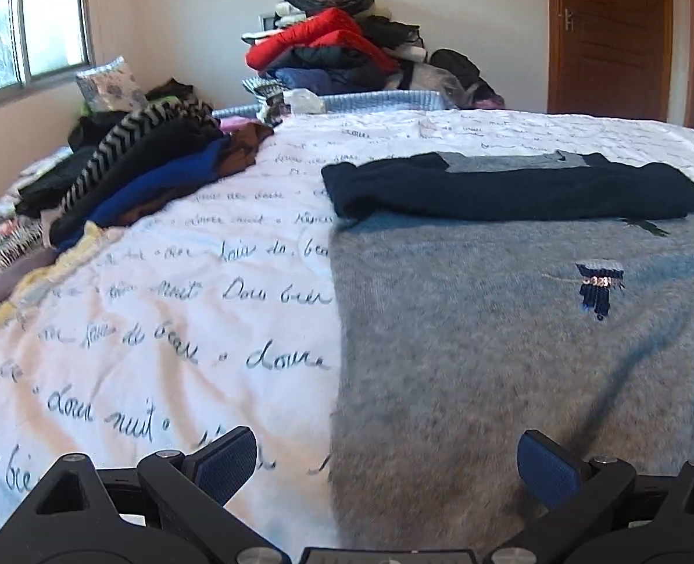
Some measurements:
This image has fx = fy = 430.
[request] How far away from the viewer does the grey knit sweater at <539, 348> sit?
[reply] 0.209 m
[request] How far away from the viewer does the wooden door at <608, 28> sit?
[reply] 2.018 m
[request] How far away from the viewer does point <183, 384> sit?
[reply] 0.216 m
